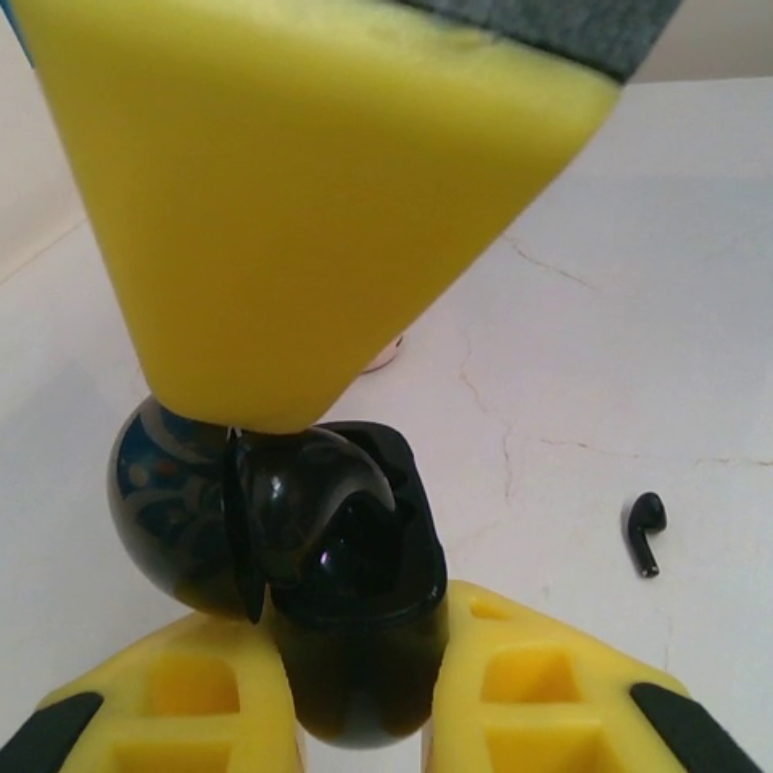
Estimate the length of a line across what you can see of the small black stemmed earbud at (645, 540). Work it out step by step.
Real span ≈ 3.4 cm
Edges: (645, 493), (645, 577)
Span in the image = 577 − 493 = 84 px
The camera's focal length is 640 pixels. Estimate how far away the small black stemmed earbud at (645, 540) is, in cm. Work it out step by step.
Distance from the camera = focal length × real span ÷ span in the image = 640 × 3.4 ÷ 84 = 25.9 cm
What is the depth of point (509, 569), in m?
0.253
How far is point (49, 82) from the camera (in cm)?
3.5
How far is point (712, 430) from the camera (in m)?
0.281
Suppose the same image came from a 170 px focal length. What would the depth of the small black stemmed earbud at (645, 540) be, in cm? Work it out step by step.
Distance from the camera = focal length × real span ÷ span in the image = 170 × 3.4 ÷ 84 = 6.9 cm
